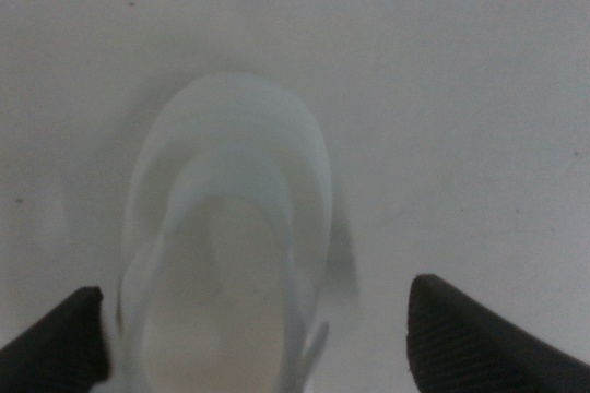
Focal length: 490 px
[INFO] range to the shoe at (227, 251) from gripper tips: 23 mm.
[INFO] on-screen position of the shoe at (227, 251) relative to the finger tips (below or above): Above.
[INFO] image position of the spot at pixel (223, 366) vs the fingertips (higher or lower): Lower.
